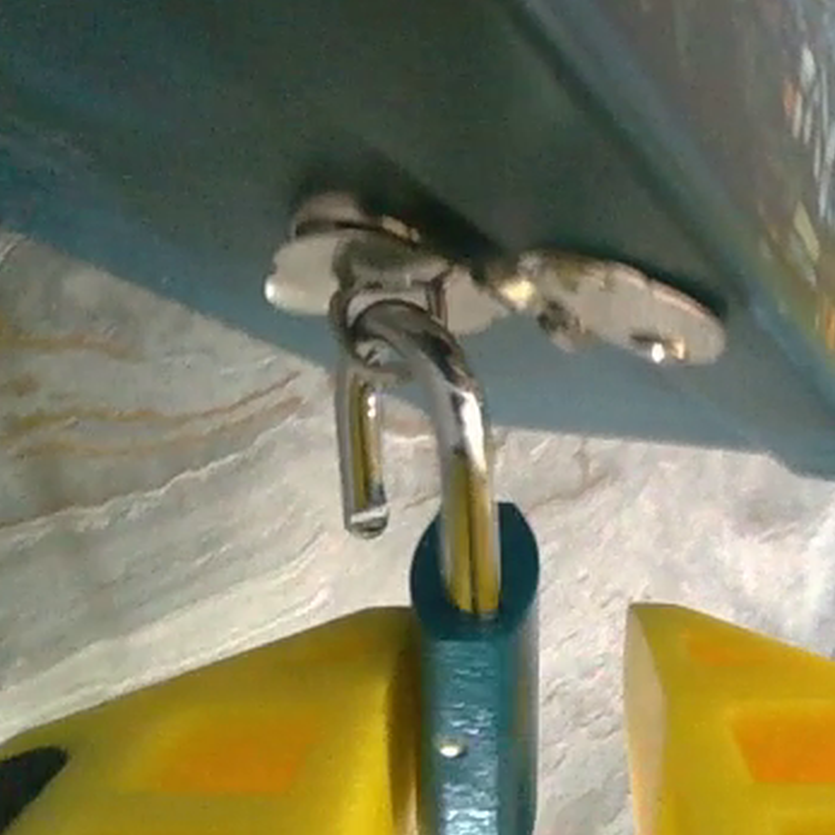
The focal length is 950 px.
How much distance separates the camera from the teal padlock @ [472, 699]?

70 millimetres

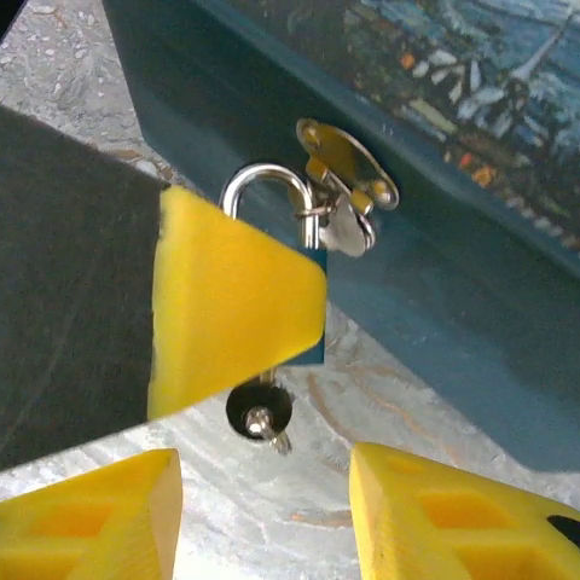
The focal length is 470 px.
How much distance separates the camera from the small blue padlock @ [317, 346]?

96 millimetres

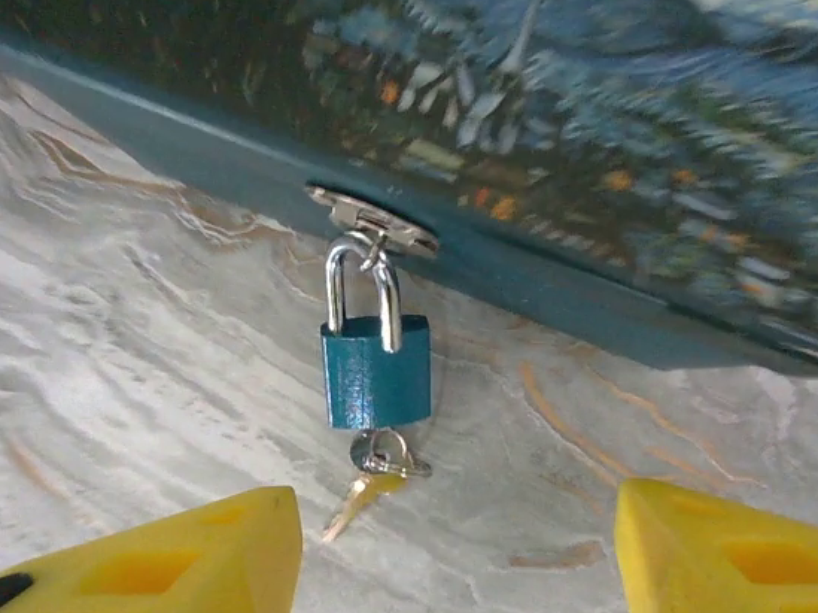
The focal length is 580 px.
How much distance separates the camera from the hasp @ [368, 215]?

96 millimetres

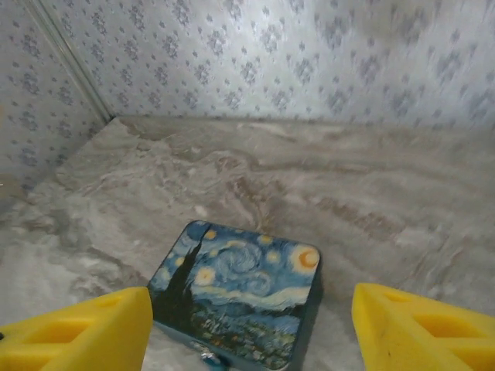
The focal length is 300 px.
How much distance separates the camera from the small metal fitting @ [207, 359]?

306 millimetres

